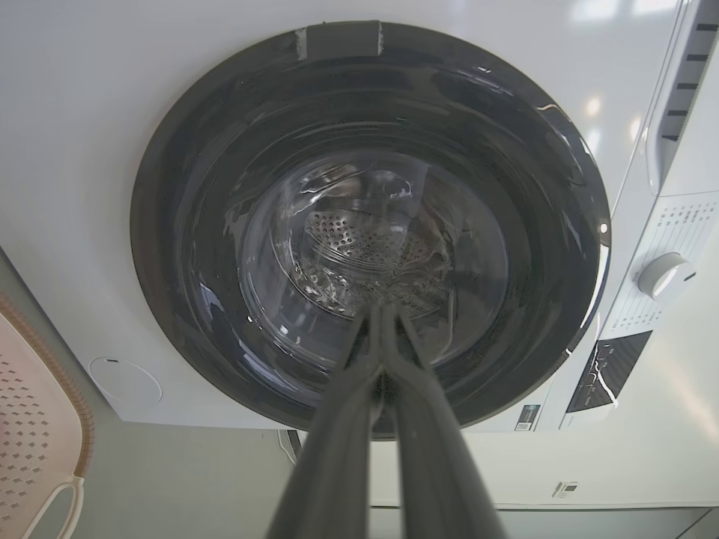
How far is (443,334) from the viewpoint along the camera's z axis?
0.458 m

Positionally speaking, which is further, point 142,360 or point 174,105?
point 142,360

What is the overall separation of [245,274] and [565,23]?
1.204 feet

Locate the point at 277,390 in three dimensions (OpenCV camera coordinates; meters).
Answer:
(-0.100, 0.148, 0.457)

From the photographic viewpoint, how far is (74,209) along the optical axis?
37.6cm

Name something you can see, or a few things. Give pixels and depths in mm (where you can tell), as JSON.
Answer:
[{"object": "laundry basket", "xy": [21, 419]}, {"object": "washer", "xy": [58, 188], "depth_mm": 363}]

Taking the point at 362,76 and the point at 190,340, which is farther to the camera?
the point at 190,340

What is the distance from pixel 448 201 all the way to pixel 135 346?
432 mm

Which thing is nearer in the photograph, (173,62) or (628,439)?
(173,62)

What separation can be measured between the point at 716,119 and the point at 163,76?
0.467 m

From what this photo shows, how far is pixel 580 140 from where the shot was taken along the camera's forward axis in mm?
279

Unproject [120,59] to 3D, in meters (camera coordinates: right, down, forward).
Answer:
(-0.191, -0.168, 0.291)

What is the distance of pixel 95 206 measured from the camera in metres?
0.372

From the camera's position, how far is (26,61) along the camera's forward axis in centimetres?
29.7

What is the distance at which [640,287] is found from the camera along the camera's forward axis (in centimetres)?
38.6

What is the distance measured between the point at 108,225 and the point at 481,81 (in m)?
0.380

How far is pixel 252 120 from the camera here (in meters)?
0.296

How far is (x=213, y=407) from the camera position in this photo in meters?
0.561
